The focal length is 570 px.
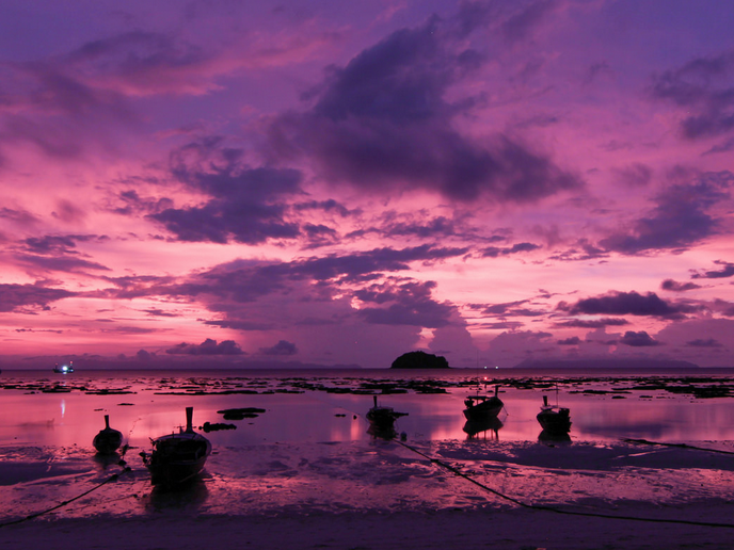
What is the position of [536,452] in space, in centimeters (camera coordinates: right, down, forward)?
(1014, 1058, 3358)

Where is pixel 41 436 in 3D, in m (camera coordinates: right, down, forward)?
(-23.93, 11.99, 45.55)

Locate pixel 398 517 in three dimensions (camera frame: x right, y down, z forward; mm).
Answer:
(1120, 8061, 19264)

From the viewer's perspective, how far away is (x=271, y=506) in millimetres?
21566

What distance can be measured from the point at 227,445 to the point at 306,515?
20.7 m

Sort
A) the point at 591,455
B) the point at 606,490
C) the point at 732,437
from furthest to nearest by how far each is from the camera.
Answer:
the point at 732,437 → the point at 591,455 → the point at 606,490

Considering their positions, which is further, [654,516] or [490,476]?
[490,476]

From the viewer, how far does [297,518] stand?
19.6m

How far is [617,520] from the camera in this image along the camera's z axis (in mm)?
17466

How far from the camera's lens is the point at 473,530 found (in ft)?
55.5

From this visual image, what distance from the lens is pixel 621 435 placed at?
40756 millimetres

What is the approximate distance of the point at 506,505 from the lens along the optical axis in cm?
2022

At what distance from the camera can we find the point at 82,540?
694 inches

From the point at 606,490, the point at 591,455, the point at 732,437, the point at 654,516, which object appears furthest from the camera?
the point at 732,437

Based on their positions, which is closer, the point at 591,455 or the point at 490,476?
the point at 490,476

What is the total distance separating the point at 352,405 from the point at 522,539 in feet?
206

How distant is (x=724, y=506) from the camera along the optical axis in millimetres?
18964

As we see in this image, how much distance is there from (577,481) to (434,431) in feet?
75.5

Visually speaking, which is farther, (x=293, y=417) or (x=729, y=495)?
(x=293, y=417)

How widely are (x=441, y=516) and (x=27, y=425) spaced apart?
4730 cm

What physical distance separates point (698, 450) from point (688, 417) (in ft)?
81.4

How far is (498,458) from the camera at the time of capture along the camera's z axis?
31188 millimetres

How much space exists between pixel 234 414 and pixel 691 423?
44.2 m
